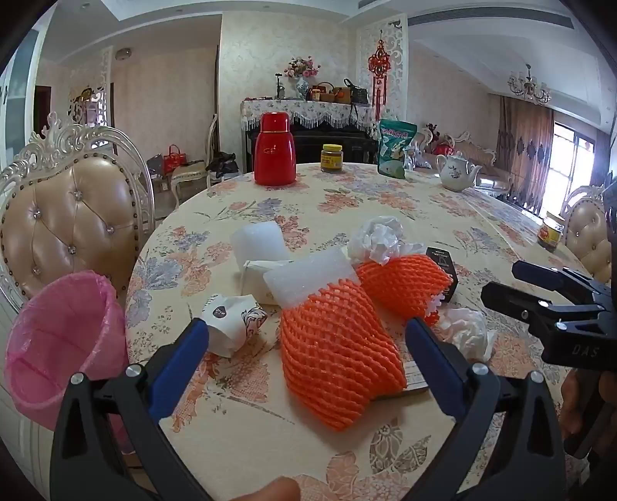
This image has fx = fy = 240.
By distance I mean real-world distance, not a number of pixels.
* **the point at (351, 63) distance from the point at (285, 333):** 345 centimeters
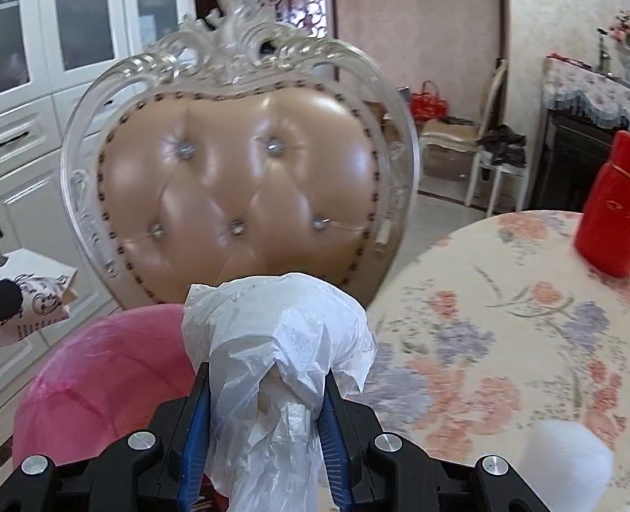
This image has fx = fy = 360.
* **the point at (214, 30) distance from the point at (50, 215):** 102 centimeters
